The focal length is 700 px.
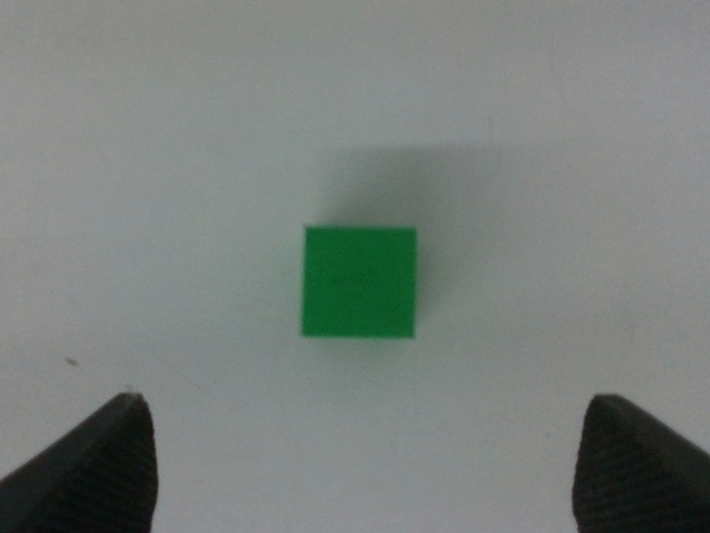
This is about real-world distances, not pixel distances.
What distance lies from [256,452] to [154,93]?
7.47 inches

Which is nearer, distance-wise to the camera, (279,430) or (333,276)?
(333,276)

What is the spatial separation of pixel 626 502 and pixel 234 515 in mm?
277

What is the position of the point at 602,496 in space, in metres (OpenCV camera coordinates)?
(0.038, 0.035, 0.109)

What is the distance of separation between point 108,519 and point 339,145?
0.279 metres

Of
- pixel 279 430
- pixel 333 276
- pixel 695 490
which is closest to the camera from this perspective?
pixel 695 490

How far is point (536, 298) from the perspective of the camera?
0.353 metres

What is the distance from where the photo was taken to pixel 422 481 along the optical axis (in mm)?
348

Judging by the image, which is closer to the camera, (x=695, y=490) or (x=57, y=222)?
(x=695, y=490)

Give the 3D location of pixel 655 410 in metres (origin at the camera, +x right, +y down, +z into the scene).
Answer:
(0.148, 0.071, 0.352)

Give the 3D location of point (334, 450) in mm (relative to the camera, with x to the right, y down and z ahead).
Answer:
(-10, 92, 347)

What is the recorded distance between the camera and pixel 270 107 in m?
0.357

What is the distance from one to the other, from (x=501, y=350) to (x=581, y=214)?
0.260 ft

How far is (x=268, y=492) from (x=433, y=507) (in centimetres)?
8.2

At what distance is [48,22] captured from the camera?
1.166 ft

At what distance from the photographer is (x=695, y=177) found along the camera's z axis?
359 mm

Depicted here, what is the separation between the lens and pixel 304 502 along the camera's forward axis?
346 millimetres

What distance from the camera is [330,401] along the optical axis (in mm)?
348

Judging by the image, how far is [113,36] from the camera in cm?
35.6

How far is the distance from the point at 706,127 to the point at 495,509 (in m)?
0.219

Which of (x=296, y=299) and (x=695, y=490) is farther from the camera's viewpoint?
(x=296, y=299)

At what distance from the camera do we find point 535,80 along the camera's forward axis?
36.1cm

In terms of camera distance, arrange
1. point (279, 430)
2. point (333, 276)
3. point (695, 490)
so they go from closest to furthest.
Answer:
point (695, 490) → point (333, 276) → point (279, 430)
